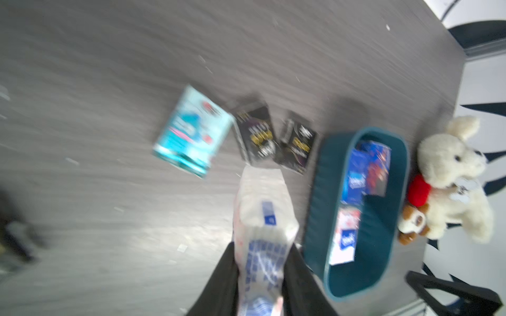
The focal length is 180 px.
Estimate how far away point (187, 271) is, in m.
0.220
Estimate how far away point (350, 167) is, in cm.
24.4
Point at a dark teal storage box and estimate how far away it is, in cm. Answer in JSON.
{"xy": [348, 278], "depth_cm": 28.7}
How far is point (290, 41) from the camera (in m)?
0.251
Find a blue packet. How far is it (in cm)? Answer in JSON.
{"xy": [195, 131], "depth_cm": 18.0}
